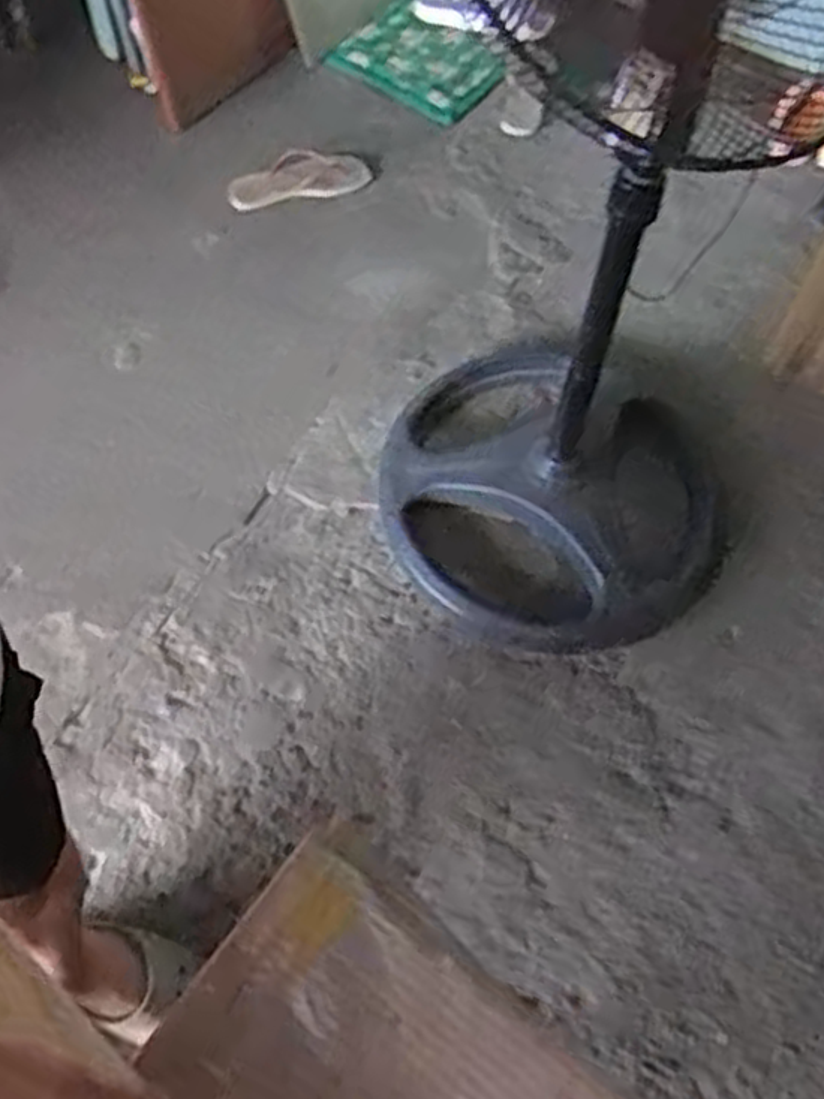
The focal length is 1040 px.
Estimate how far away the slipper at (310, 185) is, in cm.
185.9
